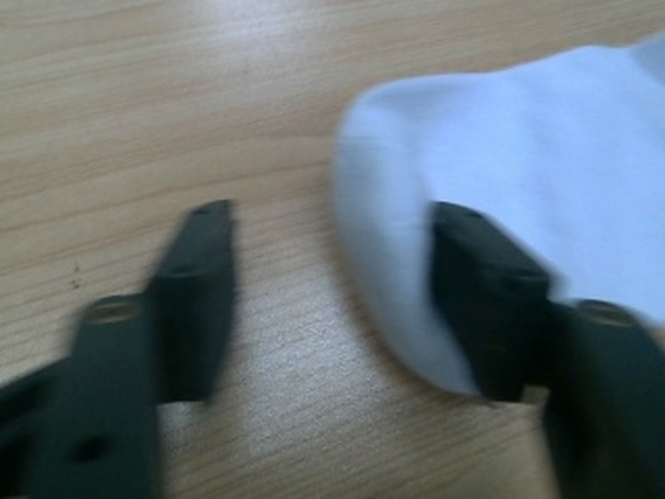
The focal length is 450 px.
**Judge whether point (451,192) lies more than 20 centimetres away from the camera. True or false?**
false

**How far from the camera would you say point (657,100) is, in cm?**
15.0 centimetres

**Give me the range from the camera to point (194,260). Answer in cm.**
7.5 centimetres

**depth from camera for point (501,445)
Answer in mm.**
100 millimetres

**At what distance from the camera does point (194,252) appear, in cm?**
7.8 centimetres

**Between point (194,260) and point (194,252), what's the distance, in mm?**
3 millimetres

